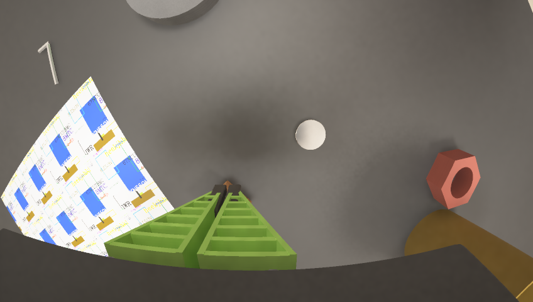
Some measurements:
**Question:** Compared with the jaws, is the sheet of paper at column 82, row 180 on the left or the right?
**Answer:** To bring the tool in line with the sheet of paper, nudge it left.

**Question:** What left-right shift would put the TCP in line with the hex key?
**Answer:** Measured left/right from the fingertips, the hex key sits 14.5 cm to the left.

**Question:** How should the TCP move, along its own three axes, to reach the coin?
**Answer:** The TCP reaches the coin after a tool-frame translation of 4.4 cm to the right, 2.0 cm up and 5.0 cm forward.

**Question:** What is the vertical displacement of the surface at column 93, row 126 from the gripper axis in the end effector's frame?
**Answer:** The up/down offset of the surface at column 93, row 126 from the tool axis, in the gripper frame, is 2.8 cm up.

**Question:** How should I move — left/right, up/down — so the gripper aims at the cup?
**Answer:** Pointing the fingers straight at the cup calls for a shift of 15.4 cm to the right and 3.7 cm down.

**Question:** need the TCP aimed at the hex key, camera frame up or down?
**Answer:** Seen from the hand camera, aiming at the hex key calls for a shift up.

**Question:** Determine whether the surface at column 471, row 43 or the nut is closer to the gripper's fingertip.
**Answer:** Among the surface at column 471, row 43 and the nut, the end effector's fingertips are closer to the nut.

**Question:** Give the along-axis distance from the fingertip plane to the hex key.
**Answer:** Along the gripper's pointing direction, the hex key lies ahead of the fingertips by 4.7 cm.

